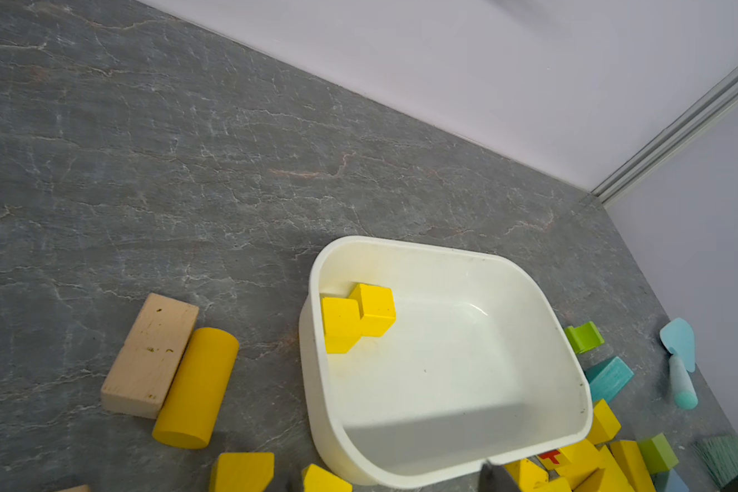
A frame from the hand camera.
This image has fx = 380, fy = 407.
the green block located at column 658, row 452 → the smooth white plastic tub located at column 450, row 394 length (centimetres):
25.1
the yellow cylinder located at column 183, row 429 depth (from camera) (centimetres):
20.1
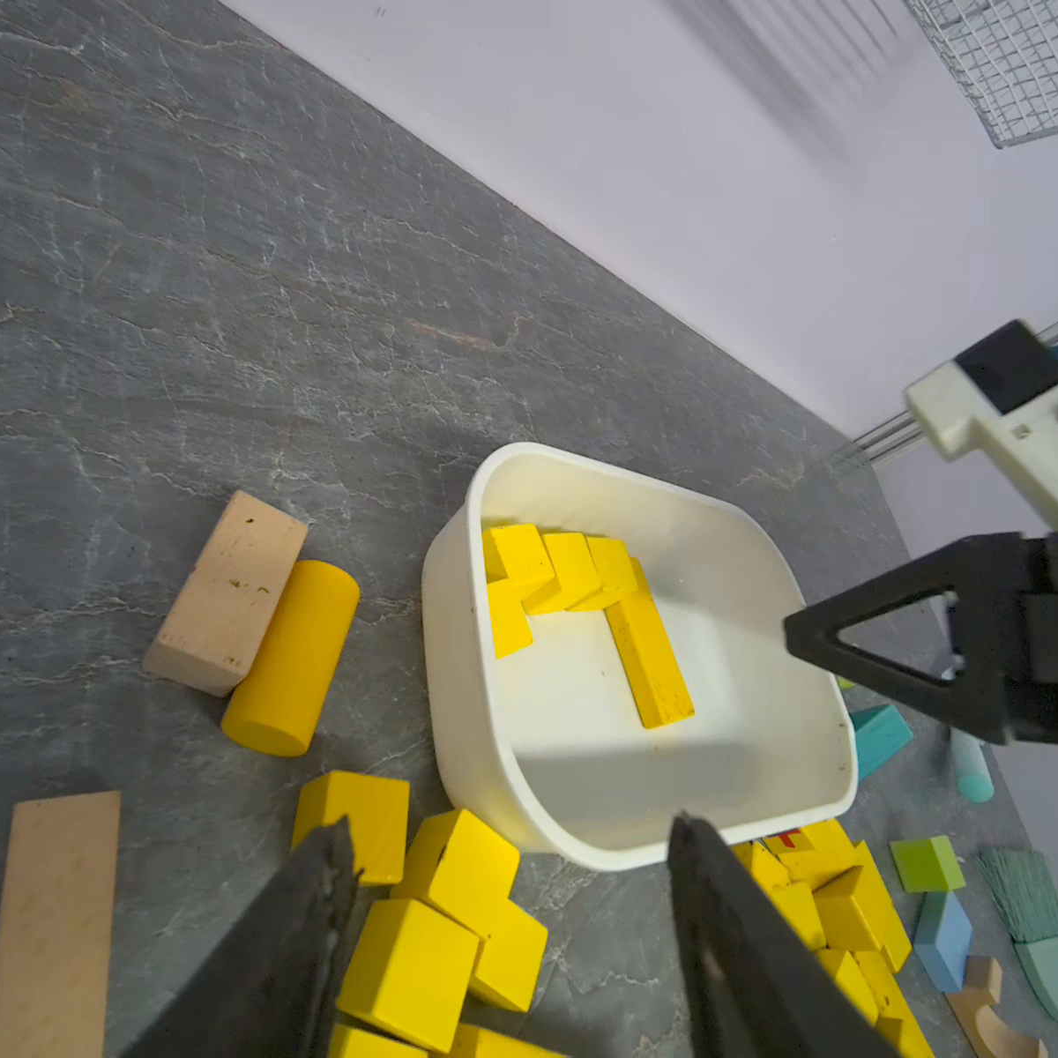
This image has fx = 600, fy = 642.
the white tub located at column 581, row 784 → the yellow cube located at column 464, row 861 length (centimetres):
9.7
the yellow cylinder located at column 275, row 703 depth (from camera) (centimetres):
19.6
